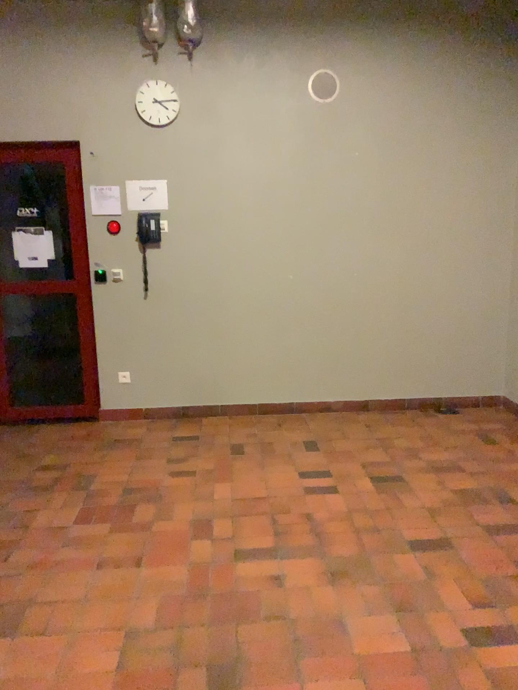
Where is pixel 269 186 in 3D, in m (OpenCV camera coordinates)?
(0.09, -1.13, 4.27)

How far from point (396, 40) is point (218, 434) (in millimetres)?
3108

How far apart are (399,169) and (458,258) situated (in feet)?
2.72

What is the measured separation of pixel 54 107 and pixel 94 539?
300cm

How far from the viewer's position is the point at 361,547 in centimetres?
265

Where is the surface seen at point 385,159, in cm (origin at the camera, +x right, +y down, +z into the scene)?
(95, -133, 427)

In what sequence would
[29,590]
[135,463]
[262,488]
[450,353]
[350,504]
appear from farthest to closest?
[450,353]
[135,463]
[262,488]
[350,504]
[29,590]

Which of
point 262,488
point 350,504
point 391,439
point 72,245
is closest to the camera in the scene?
point 350,504

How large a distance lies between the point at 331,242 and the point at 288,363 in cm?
100

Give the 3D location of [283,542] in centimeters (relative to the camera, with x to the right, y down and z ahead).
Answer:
(12, 97, 271)

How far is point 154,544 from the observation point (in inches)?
106

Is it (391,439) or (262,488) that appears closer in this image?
(262,488)

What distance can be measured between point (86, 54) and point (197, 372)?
7.94 ft

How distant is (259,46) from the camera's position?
4.07 m

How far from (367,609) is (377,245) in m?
2.84

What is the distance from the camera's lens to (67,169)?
164 inches

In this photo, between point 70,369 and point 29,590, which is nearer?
point 29,590

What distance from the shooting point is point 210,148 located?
4199 millimetres

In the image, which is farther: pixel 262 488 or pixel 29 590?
pixel 262 488

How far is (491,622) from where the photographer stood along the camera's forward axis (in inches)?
83.7

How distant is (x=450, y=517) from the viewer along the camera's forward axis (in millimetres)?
2891

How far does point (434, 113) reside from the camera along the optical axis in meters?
4.23

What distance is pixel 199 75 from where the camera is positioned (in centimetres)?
409
